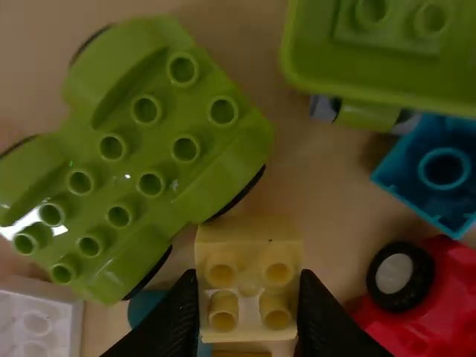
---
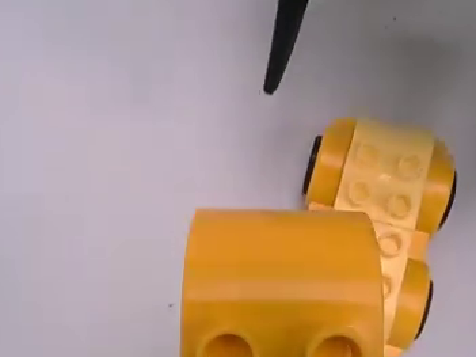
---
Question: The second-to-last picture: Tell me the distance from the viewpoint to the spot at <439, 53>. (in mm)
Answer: ~83 millimetres

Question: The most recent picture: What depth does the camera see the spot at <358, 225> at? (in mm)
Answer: ~96 millimetres

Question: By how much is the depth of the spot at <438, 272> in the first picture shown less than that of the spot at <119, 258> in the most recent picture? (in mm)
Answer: 135 millimetres

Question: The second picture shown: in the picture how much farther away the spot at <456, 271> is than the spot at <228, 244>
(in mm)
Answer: ~134 millimetres

